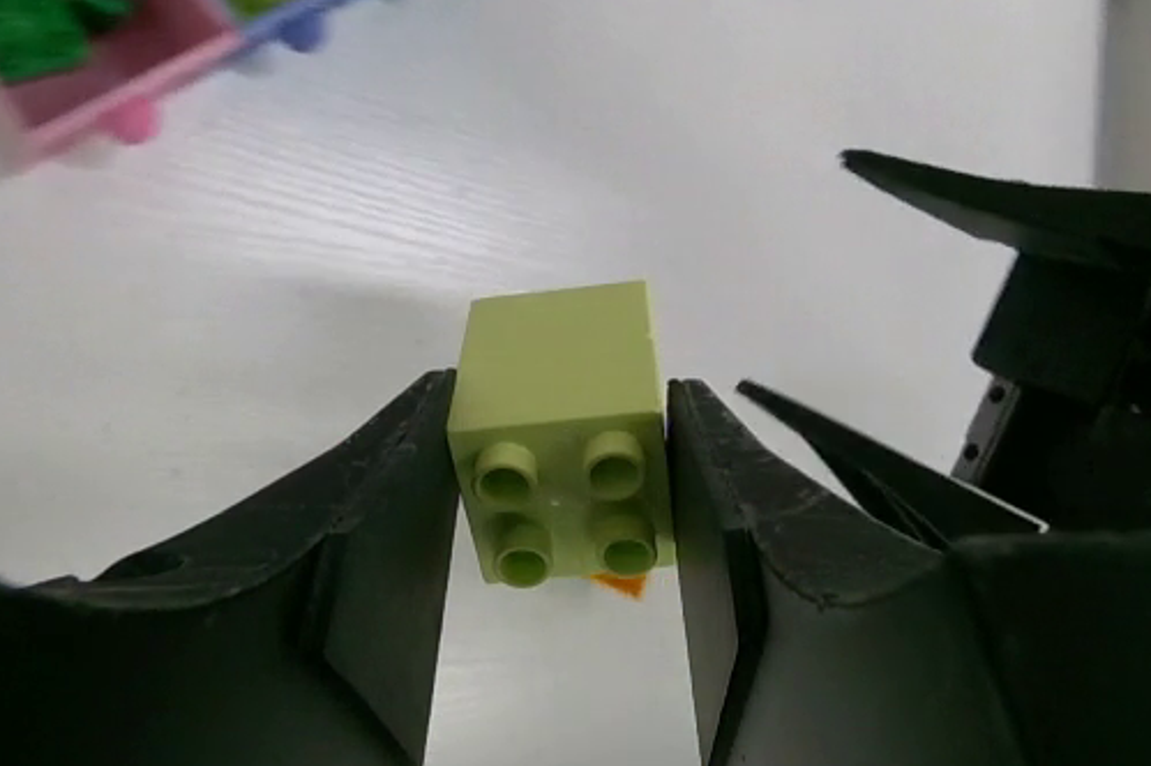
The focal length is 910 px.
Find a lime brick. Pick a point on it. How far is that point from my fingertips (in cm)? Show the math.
Where the fingertips would meet: at (561, 395), depth: about 14.9 cm
Lime brick: at (557, 400), depth: about 13.1 cm
Forward = object depth - fingertip depth = 13.1 - 14.9 = -1.8 cm
Right of the fingertips: about 0.0 cm
Down from the fingertips: about -0.1 cm
Straight-line distance = sqrt(forward^2 + right^2 + down^2) = sqrt((-1.8)^2 + 0.0^2 + (-0.1)^2) = 1.8 cm
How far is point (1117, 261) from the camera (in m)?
0.24
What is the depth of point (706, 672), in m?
0.09
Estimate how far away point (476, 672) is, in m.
0.43
